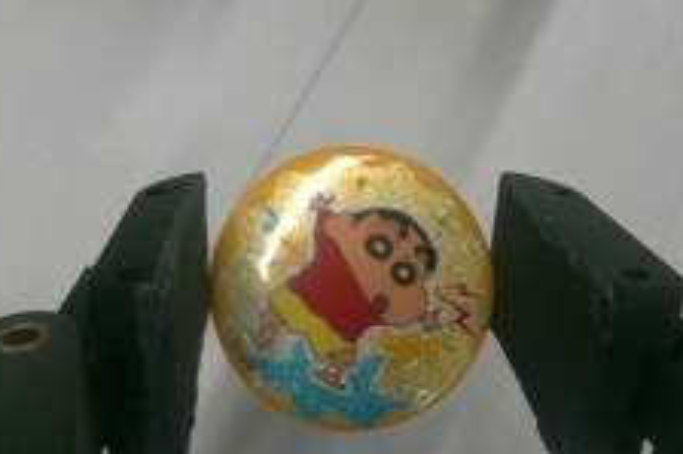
> What depth would a depth sensor at the camera report for the round yellow badge at <349, 278>?
Options: 0.093 meters | 0.055 meters | 0.033 meters
0.093 meters
> Can I get the width of the round yellow badge at <349, 278>?
Options: 0.040 meters | 0.009 meters | 0.004 meters | 0.019 meters
0.040 meters
